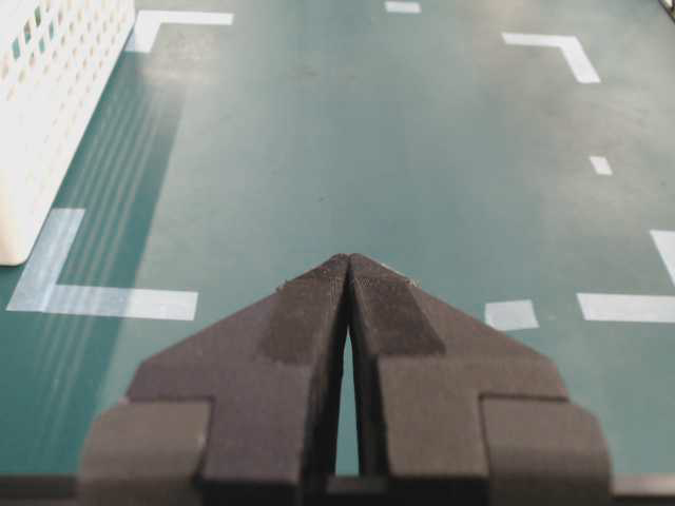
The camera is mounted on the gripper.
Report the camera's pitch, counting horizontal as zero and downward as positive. 45 deg.
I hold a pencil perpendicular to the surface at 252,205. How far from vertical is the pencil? 0 deg.
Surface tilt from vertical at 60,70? 3 deg.
